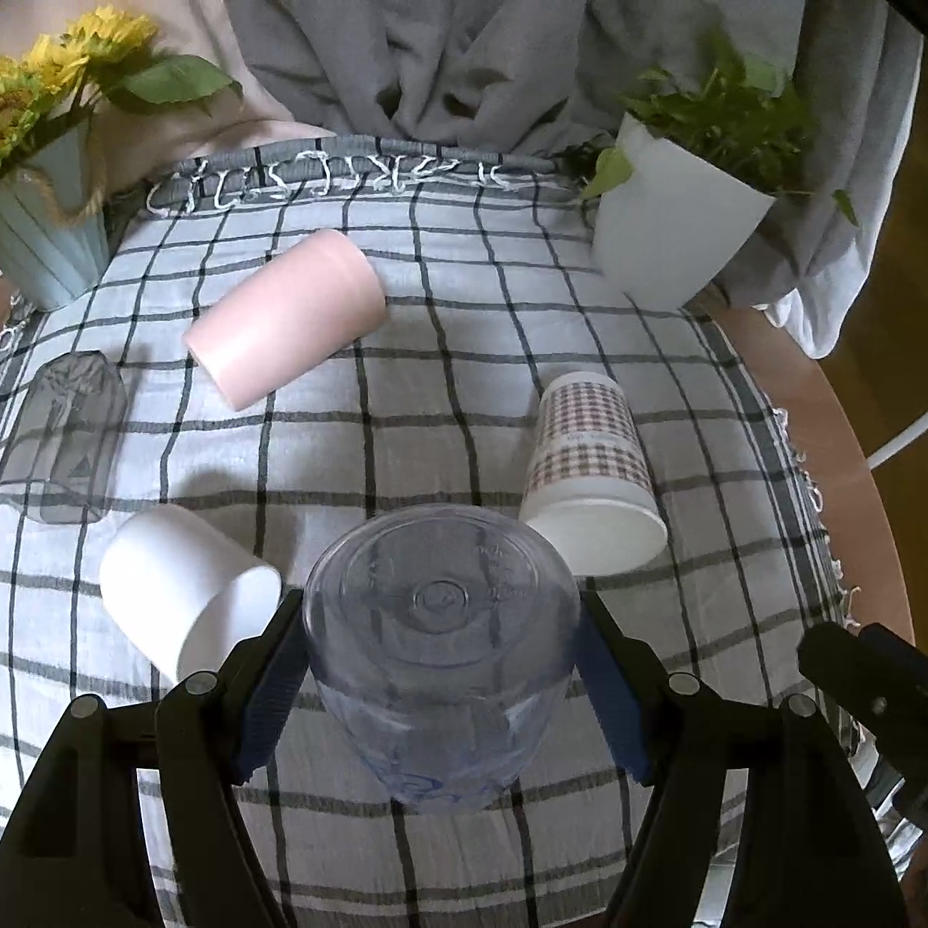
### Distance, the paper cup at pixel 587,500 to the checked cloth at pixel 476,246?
272 mm

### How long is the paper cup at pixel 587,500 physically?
107 mm

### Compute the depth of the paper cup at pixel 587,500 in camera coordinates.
171 mm

